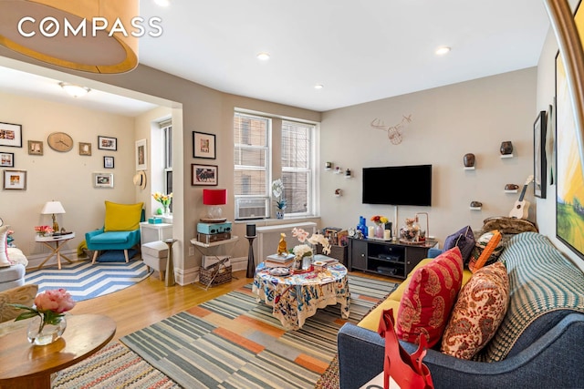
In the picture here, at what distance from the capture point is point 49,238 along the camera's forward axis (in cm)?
426

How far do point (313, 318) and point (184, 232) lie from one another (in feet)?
6.60

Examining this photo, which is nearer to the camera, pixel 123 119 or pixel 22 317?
pixel 22 317

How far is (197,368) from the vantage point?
1.97 m

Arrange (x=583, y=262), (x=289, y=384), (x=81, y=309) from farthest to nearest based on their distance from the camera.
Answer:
1. (x=81, y=309)
2. (x=289, y=384)
3. (x=583, y=262)

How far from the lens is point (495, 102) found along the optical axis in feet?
11.2

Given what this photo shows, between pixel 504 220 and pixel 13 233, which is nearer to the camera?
pixel 504 220

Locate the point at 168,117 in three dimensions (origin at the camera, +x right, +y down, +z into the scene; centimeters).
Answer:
(-218, -135, 486)

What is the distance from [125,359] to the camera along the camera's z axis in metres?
2.07

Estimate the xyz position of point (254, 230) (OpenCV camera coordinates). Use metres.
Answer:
(-0.54, 0.52, 3.92)

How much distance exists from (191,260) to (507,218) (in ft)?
12.7

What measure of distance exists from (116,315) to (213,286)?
1108 mm

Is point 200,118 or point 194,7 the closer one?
point 194,7

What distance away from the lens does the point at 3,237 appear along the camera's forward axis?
2930 mm

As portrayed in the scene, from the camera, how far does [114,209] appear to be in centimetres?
507

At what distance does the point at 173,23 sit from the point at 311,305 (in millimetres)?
2725

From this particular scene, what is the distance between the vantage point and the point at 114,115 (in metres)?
5.33

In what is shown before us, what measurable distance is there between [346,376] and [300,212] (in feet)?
12.9

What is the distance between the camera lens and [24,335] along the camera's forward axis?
145cm

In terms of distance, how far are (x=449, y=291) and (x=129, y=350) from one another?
2355mm

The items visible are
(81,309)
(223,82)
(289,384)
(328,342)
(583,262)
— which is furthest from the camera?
(223,82)

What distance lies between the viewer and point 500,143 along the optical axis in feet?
11.2

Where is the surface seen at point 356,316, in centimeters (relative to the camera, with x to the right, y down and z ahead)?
(64, 122, 274)
